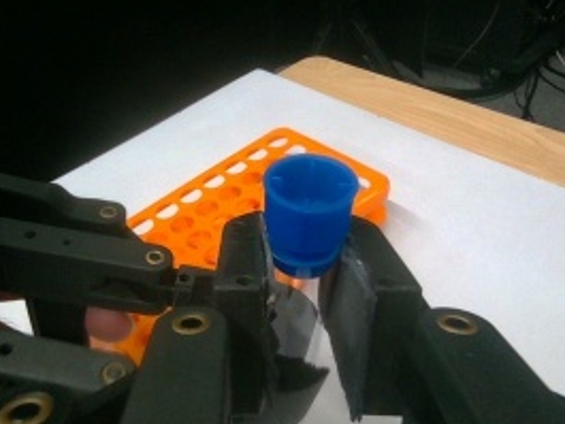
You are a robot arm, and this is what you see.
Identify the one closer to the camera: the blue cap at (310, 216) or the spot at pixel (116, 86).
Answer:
the blue cap at (310, 216)
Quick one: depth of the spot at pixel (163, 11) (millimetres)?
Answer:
1108 mm
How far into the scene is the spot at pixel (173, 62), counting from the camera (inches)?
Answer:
46.5 in
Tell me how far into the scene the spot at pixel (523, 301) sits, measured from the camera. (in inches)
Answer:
12.0 in
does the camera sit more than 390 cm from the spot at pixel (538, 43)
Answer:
no
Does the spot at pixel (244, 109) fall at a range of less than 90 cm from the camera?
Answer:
yes
